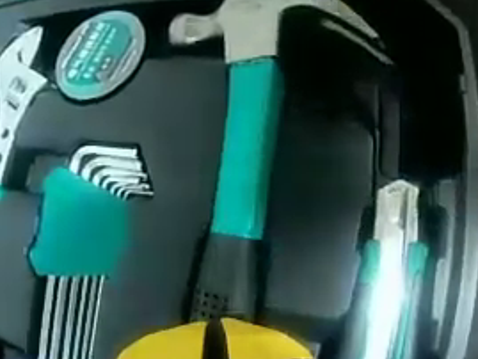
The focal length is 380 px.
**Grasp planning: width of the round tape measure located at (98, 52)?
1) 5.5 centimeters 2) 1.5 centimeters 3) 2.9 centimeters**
1

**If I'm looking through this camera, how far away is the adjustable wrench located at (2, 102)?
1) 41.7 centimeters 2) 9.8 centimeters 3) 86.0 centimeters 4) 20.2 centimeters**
4

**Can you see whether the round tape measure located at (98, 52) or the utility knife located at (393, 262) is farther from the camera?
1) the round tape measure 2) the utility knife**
1

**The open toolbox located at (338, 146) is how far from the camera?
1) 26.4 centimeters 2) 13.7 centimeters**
2

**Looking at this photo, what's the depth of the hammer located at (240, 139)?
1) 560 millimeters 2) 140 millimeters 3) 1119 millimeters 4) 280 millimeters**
2

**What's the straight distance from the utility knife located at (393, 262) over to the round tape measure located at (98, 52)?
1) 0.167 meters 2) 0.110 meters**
1

